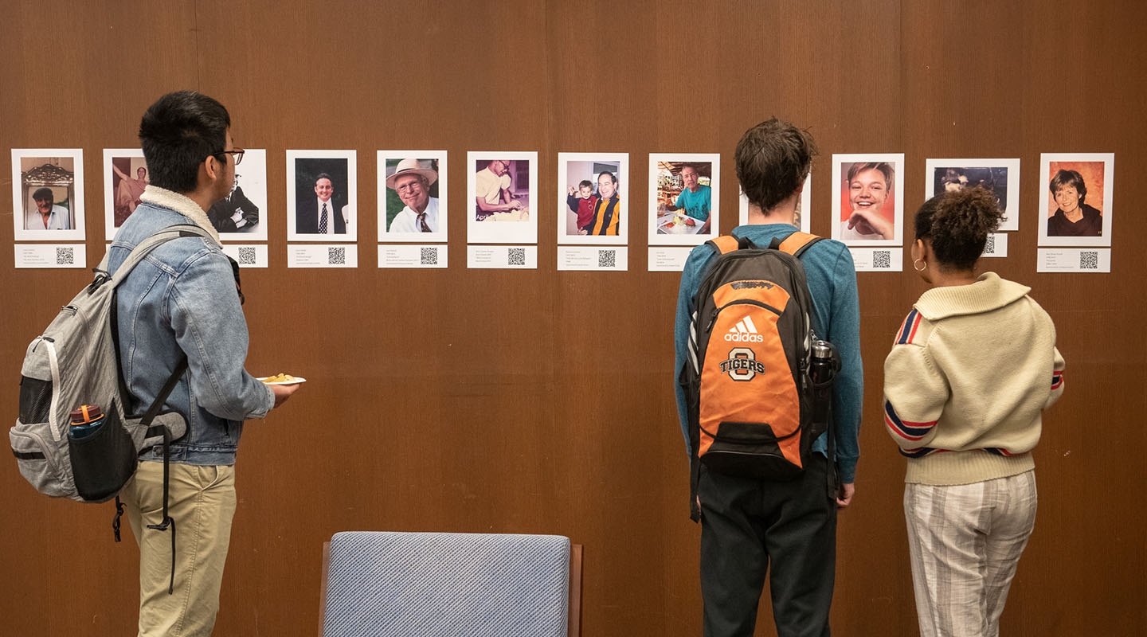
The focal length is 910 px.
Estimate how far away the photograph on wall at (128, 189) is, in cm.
342.0
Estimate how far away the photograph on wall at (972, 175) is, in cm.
339.5
